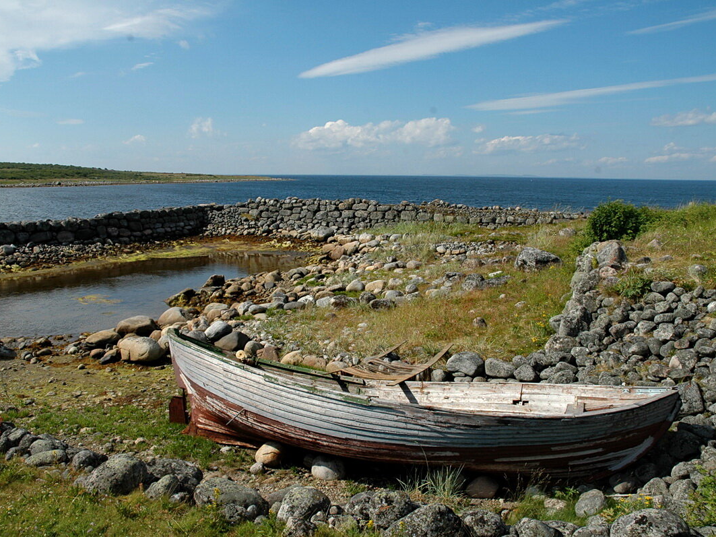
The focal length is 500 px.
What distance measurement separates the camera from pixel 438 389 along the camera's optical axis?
21.9ft

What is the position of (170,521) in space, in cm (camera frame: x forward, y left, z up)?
(466, 175, -236)

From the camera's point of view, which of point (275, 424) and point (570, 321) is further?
point (570, 321)

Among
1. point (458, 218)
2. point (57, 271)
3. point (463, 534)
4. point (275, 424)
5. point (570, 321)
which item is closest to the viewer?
point (463, 534)

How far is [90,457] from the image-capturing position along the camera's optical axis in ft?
18.9

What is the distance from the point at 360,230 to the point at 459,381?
18.9 metres

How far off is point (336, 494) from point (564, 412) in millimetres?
2857

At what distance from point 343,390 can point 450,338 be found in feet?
10.6

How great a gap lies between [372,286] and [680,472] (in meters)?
9.10

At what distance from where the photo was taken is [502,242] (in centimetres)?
1848

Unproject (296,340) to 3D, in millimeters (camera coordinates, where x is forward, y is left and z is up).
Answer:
(10406, 1274, -1494)

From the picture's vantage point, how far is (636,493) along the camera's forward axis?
5.39m

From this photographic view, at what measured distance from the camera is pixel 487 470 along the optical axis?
5.72 metres

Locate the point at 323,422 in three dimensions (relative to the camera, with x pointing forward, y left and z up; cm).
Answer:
(603, 41, -185)

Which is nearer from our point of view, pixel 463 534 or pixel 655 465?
pixel 463 534

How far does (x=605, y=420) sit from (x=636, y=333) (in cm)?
329

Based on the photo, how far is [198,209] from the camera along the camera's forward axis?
30.5m

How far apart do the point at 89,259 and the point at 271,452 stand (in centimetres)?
1885

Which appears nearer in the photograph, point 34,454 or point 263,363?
point 34,454

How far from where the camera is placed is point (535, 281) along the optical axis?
11.6 meters

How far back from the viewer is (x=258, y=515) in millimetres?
4941

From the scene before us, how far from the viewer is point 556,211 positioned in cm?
2574

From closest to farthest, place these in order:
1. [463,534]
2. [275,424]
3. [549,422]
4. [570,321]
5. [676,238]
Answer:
[463,534] → [549,422] → [275,424] → [570,321] → [676,238]
